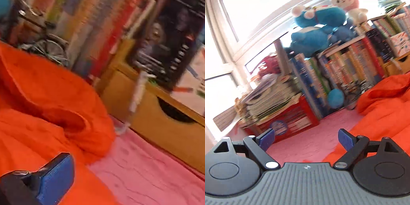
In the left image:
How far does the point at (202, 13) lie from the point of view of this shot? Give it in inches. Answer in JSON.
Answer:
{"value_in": 17.8}
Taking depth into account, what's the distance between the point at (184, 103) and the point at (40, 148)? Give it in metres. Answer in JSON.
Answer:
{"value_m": 0.261}
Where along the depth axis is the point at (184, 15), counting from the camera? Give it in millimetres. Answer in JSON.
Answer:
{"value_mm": 458}
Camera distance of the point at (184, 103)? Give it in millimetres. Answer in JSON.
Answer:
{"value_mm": 450}
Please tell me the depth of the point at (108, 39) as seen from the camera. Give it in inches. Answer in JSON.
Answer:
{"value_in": 18.6}
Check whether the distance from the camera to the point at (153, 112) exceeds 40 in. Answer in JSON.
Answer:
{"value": false}
